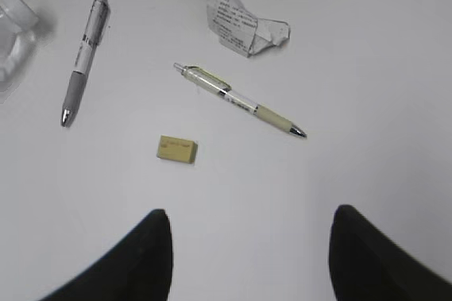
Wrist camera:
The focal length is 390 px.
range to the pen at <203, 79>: 15 inches
